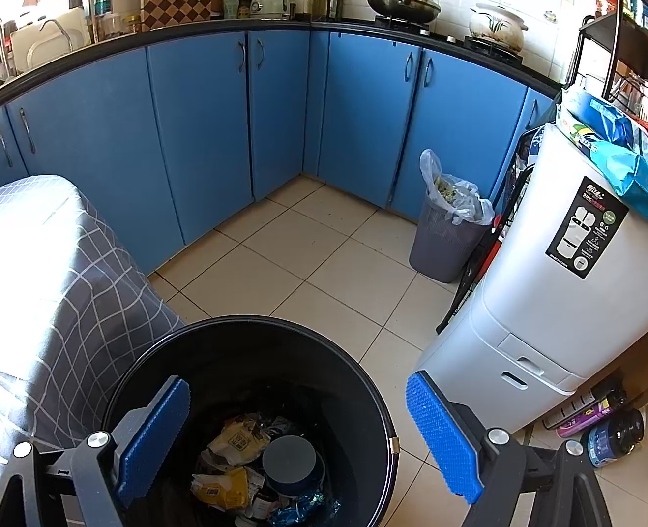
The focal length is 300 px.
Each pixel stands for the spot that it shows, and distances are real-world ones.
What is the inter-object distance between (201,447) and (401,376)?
0.61 metres

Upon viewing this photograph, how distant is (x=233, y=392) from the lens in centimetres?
31.0

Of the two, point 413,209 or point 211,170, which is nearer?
point 211,170

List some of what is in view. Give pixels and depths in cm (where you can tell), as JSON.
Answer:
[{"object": "crumpled blue foil wrapper", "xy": [303, 508], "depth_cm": 28.1}, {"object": "round grey lid", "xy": [289, 460], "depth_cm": 31.4}, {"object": "white stacked storage bin", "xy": [559, 294]}, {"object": "blue cabinets", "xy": [200, 132], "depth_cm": 81.8}, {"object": "black round trash bin", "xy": [377, 402], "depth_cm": 20.2}, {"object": "small grey wastebasket", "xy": [443, 245], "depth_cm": 95.5}]

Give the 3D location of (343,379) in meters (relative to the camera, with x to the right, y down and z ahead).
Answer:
(0.017, 0.092, 0.230)

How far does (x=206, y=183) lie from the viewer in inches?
37.37

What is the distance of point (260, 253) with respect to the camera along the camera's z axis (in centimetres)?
106.0

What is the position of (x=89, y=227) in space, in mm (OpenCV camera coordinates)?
(-215, -40, 218)

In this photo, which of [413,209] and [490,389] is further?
[413,209]

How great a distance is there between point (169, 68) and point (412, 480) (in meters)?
1.22

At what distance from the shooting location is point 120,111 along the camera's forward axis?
55.4 cm

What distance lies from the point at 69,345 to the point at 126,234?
28.81 inches

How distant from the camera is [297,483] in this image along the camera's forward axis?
0.29 metres

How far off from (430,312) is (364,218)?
50.8 centimetres

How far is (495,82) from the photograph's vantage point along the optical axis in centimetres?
74.4

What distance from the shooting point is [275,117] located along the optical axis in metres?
1.07

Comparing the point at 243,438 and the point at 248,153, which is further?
the point at 248,153

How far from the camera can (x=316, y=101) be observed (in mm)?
1157
